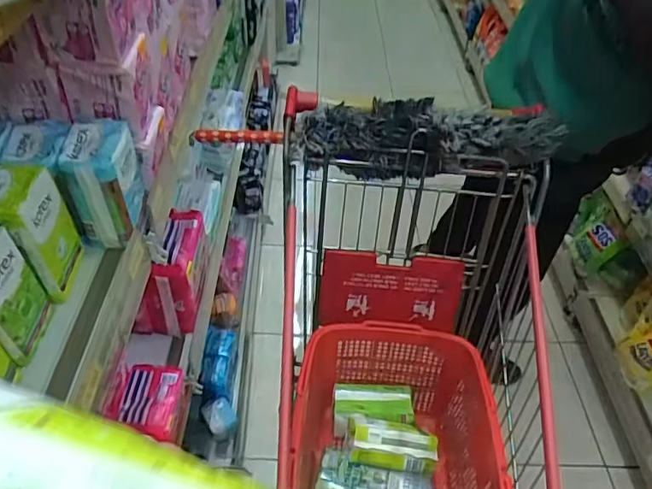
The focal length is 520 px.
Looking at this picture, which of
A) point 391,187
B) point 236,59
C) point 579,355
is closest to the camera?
point 391,187

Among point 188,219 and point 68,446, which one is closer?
point 68,446

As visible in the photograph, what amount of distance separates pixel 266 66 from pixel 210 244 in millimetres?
1713

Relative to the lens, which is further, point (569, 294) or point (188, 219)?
point (569, 294)

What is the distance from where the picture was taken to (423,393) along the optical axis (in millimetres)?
1103

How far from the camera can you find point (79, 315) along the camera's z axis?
0.725 meters

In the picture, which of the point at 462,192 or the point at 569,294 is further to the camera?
the point at 569,294

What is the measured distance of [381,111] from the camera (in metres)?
0.825

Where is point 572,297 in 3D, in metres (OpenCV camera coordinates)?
(0.832, 0.181, 1.772)

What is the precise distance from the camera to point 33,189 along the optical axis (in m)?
0.580

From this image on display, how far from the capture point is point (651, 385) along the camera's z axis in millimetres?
1402

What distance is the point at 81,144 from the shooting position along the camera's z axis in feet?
2.129

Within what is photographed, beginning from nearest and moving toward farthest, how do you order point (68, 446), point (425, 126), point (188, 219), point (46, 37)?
point (68, 446) < point (46, 37) < point (425, 126) < point (188, 219)

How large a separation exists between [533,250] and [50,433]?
80.7cm

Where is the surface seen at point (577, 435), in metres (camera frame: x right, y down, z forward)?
(0.776, 0.590, 1.620)

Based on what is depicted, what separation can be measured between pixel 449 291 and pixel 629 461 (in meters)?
0.952

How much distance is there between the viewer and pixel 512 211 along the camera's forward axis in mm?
900

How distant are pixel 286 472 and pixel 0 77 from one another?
2.040 ft

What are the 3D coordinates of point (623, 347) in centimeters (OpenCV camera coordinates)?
(85.6, 29.6, 150.9)

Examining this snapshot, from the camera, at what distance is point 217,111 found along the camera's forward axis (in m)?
1.507

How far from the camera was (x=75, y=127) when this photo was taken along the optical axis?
65.5 centimetres

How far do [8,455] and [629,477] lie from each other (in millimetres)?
1757

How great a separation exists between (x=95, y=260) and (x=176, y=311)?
0.314m
